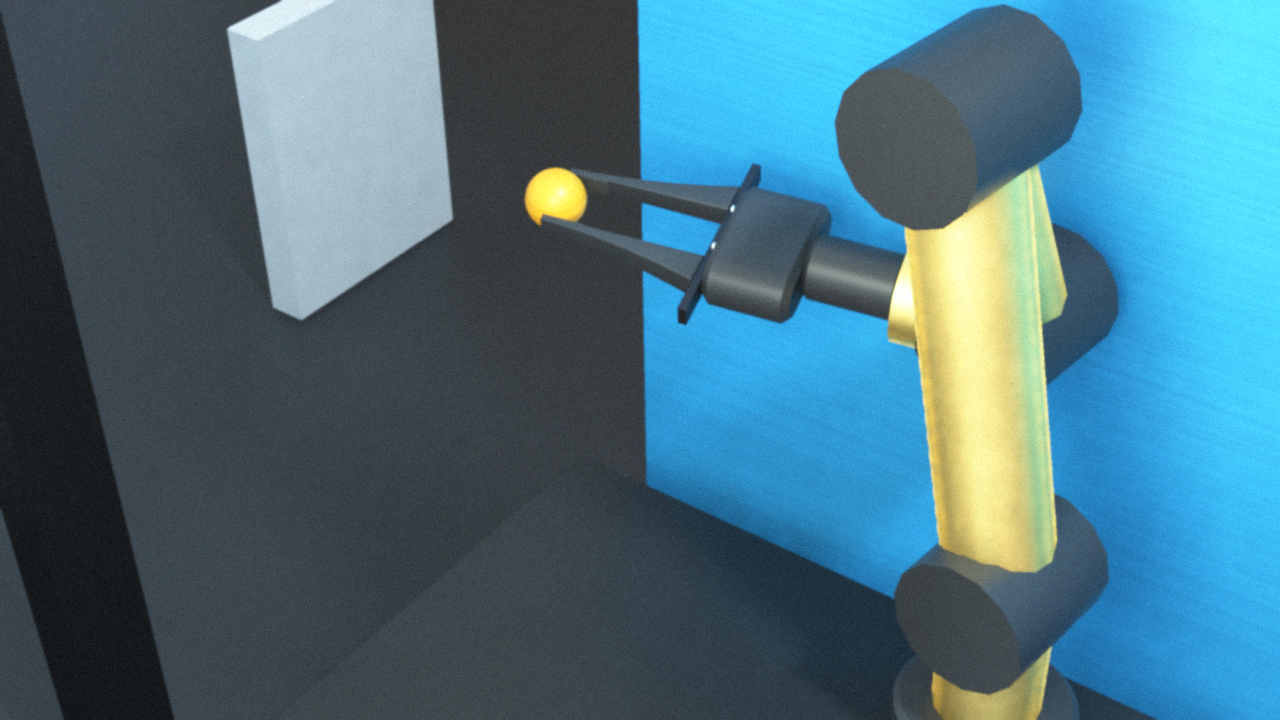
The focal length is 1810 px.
Judging by eye, the surface at (1046, 512) is 99.5 cm from the camera.
A string stretched from the surface at (1101, 617) to the ball seen at (556, 195) would measure 47.9 cm.
The z-distance from the camera to the ball seen at (556, 195) is 115.1 cm.
The estimated distance from the surface at (891, 585) to the surface at (947, 562) is 36.6 cm.
The range offset of the surface at (891, 585) beyond the surface at (994, 631) is 36.9 cm.
